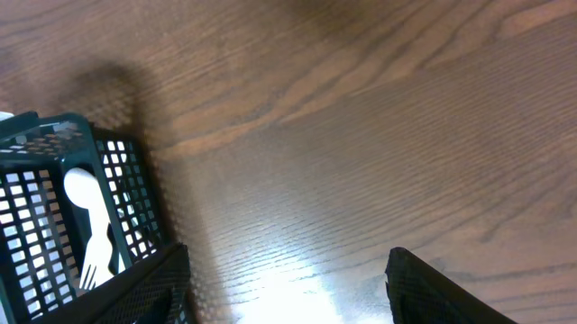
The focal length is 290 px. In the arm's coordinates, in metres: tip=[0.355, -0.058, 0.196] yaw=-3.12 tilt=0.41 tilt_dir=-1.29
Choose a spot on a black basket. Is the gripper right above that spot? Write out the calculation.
Black basket: pixel (49, 145)
Where the gripper would land: (309, 188)
Offset right in the picture ≈ -0.250 m
Offset up in the picture ≈ 0.043 m
Picture right, in the arm's axes = (cos(yaw), sin(yaw)) = (cos(-3.12), sin(-3.12)) = (-1.000, -0.022)
Picture up, in the arm's axes = (-sin(yaw), cos(yaw)) = (0.022, -1.000)
Move = offset right · picture right + offset up · picture up = -0.250 · (-1.000, -0.022) + 0.043 · (0.022, -1.000) = (0.251, -0.037) m
Goal = tip + move = (0.355, -0.058) + (0.251, -0.037) = (0.606, -0.095) m
Distance to move = √(0.251² + (-0.037)²) = 0.254 m
Lined up (within 0.02 m)? 0.254 ≥ 0.02, so no
